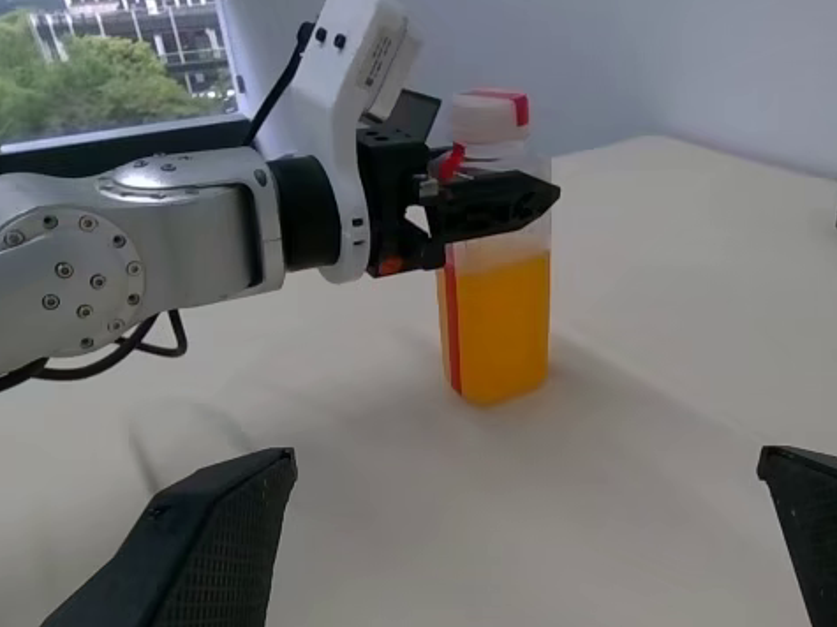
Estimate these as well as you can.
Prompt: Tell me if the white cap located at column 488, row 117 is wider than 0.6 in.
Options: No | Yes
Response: Yes

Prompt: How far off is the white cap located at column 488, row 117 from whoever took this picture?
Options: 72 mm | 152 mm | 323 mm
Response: 323 mm

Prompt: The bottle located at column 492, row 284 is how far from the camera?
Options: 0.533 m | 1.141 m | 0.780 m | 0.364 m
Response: 0.364 m

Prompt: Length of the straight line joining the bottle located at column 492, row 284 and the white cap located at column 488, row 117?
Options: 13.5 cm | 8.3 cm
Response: 8.3 cm

